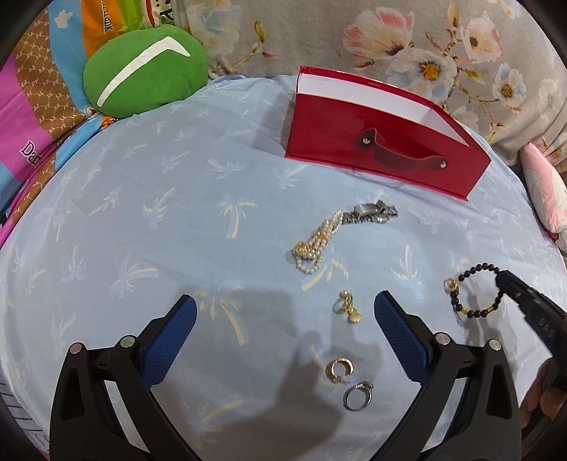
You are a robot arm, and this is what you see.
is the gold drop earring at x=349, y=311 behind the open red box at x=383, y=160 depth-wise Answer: No
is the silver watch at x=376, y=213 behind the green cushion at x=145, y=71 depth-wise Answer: No
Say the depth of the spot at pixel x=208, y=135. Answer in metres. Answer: 0.311 m
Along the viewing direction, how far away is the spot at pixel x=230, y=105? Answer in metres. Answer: 0.393 m
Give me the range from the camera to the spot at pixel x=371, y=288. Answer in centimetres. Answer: 17.2 cm
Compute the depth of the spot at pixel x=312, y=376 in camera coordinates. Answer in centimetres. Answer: 12.5 cm
